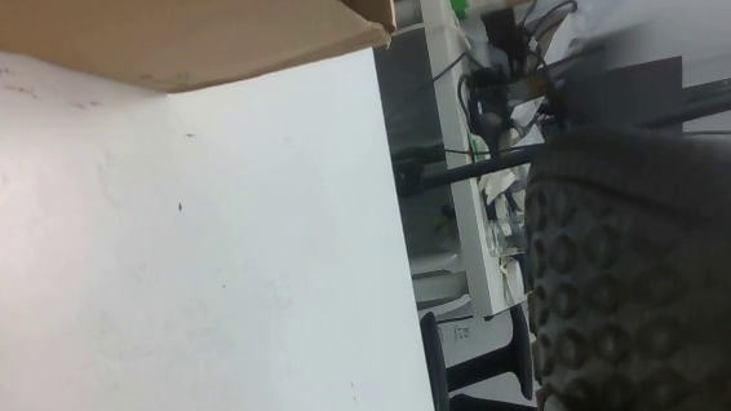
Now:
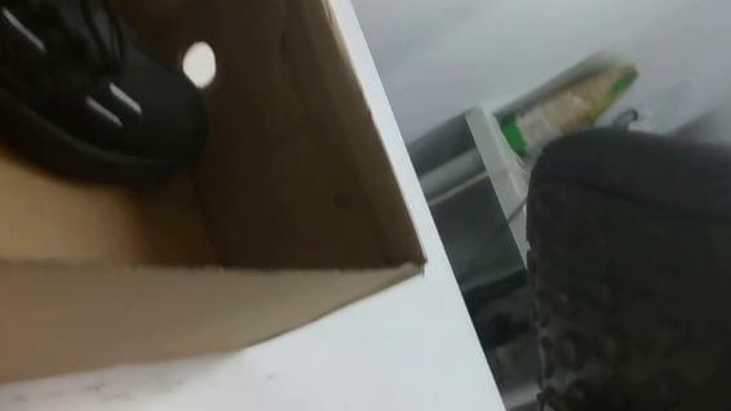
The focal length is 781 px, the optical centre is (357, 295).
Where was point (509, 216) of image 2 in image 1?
[436, 75]
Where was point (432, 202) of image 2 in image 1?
hidden
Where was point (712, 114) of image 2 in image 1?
[644, 26]
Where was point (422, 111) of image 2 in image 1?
out of view
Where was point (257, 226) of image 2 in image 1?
out of view
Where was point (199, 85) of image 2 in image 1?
out of view
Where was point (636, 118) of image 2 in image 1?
[574, 10]
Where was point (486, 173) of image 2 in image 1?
[422, 25]
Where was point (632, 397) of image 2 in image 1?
on the gripper
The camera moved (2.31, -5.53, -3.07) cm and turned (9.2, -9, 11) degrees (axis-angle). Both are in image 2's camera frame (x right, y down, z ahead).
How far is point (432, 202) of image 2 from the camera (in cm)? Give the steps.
Same point in image 1: hidden, so can't triangulate
Depth by eye ≈ 139.6 cm
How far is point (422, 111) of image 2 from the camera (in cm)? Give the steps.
Same point in image 1: out of view, so can't triangulate
Depth by eye ≈ 129.6 cm
